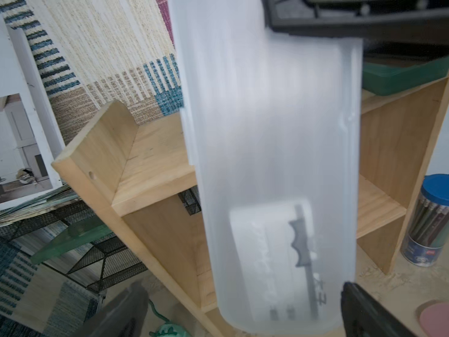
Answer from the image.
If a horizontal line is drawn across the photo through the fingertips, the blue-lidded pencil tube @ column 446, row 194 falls above it.
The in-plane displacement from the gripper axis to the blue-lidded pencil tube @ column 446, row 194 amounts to 36cm right and 10cm down.
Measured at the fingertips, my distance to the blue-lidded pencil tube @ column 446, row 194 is 44cm.
